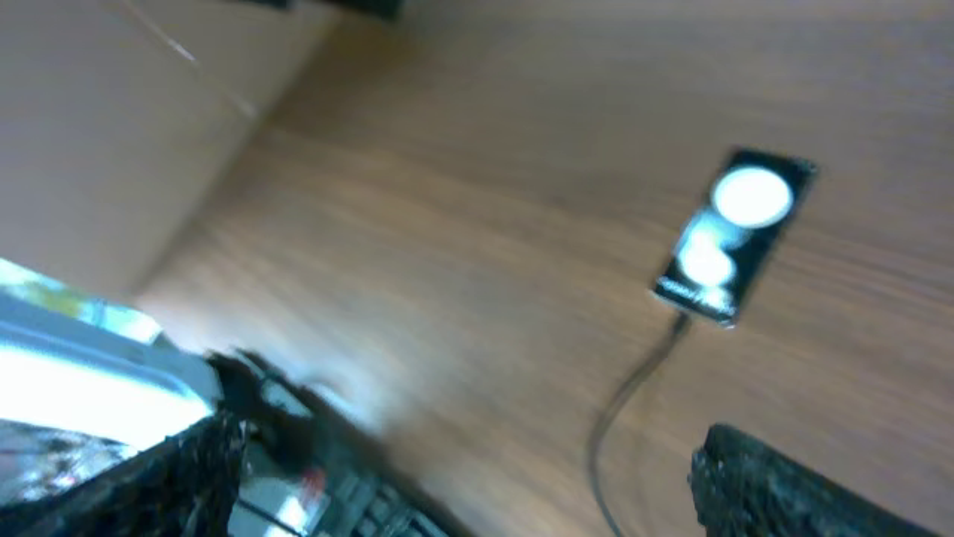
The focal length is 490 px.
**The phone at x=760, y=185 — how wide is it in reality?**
7 cm

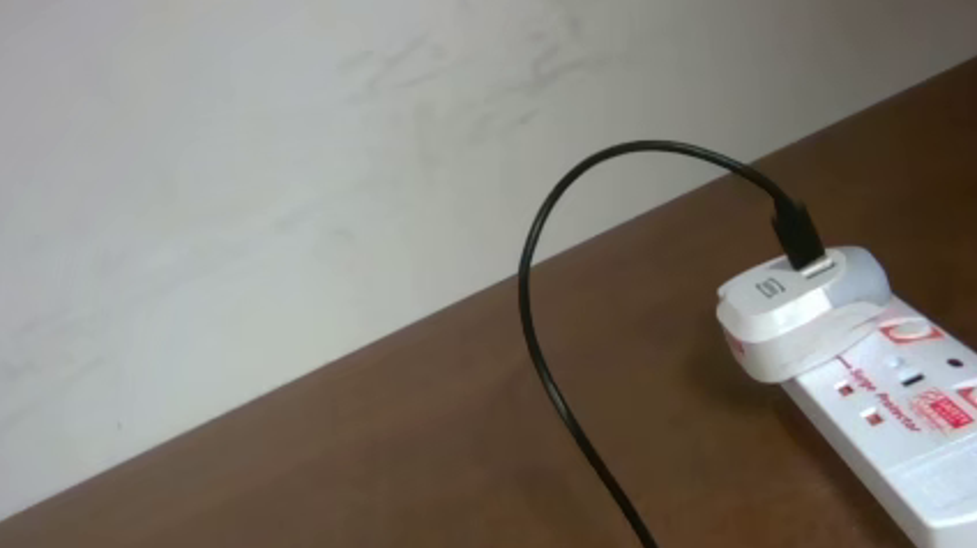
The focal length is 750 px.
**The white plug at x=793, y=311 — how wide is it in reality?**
7 cm

